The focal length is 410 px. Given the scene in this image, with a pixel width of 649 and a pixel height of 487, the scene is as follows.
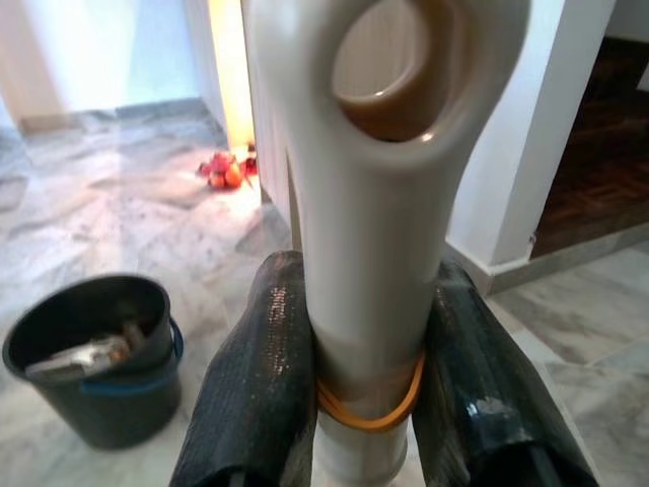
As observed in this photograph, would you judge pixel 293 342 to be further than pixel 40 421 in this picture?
No

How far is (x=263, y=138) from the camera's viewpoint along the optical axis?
4.955ft

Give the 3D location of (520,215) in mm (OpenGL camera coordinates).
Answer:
(520, 70, -1116)

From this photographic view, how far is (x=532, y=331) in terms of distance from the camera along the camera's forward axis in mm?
1124

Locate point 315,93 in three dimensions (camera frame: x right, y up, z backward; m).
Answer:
(-0.002, 0.022, -0.061)

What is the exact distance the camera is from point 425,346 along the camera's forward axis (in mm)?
71

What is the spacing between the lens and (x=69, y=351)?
0.832m

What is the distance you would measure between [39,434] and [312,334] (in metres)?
1.119

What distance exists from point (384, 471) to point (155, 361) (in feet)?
2.662

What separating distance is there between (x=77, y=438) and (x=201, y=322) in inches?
15.23

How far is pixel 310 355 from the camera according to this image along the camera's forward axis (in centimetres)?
6.4

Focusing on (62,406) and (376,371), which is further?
(62,406)

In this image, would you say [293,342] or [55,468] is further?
[55,468]

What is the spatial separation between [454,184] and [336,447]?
2.19 inches

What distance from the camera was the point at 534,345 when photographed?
1081 millimetres

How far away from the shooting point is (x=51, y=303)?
84.7cm

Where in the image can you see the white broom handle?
(378, 204)

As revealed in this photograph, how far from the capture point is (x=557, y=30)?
2.815 ft
